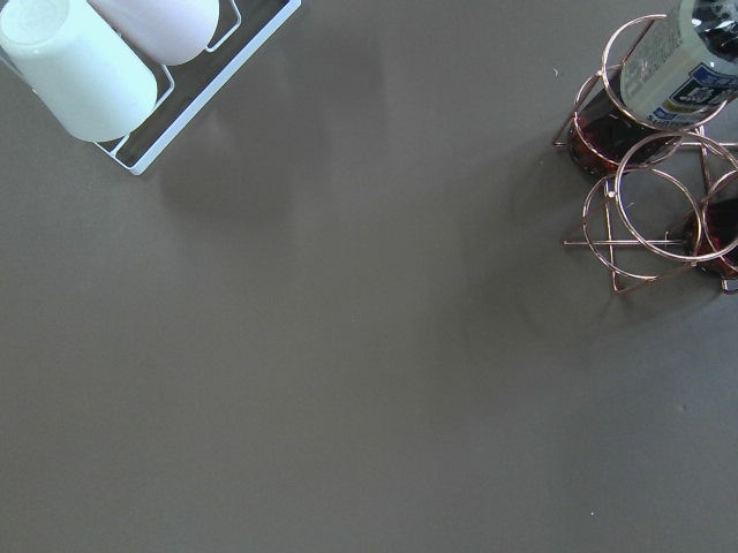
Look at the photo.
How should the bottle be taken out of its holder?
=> Lift it out along its tilt
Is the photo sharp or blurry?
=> Sharp
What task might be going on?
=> Perhaps sorting bottles or cups into racks
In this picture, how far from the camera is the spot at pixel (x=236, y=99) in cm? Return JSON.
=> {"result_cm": 48.6}
